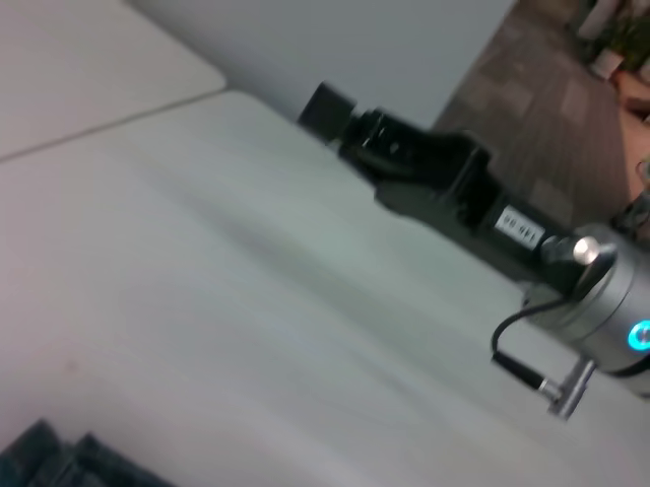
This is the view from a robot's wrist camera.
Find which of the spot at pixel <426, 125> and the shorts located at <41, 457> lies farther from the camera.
The spot at pixel <426, 125>
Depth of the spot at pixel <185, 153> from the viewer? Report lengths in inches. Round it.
Around 20 in
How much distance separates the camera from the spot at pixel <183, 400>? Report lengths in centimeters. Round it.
Around 33 cm
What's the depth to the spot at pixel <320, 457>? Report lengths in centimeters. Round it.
Around 35 cm
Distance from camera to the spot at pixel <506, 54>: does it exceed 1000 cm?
No
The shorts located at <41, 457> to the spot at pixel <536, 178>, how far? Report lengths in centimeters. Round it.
Around 280 cm
